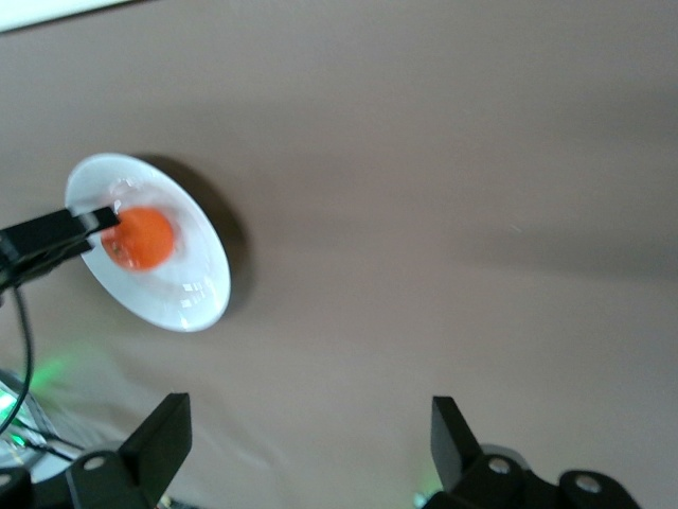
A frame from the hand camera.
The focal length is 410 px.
<question>How much is the width of the orange, in meters? Reply in plain English. Write "skip" for anything that's not in the picture.</question>
<answer>The real-world width of the orange is close to 0.073 m.</answer>
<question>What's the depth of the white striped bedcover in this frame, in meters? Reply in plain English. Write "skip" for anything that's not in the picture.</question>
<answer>skip</answer>
<question>Point to a plate. Write "skip" for anything that's not in the picture.</question>
<answer>(184, 297)</answer>
